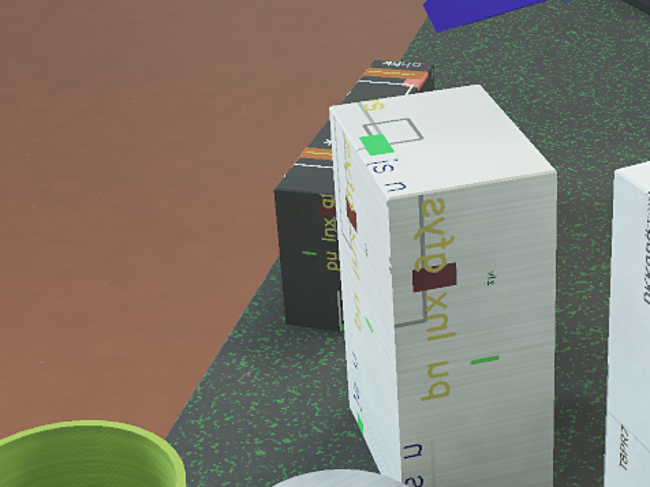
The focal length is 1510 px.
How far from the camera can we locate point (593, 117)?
0.988 metres

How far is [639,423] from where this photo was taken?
503 mm

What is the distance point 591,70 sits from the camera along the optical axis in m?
1.059

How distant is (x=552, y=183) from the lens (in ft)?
1.890

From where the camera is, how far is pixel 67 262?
2.658 metres

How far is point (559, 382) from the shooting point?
0.721 metres

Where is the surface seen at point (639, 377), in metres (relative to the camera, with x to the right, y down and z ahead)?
(0.104, 0.044, 0.496)

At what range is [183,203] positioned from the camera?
2.829 m

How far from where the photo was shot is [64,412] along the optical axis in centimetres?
225.2

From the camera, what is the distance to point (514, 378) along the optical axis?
0.614 metres

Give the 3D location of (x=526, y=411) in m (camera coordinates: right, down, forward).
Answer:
(0.084, 0.070, 0.624)

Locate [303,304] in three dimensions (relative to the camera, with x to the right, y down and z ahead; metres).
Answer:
(-0.011, 0.031, 0.774)
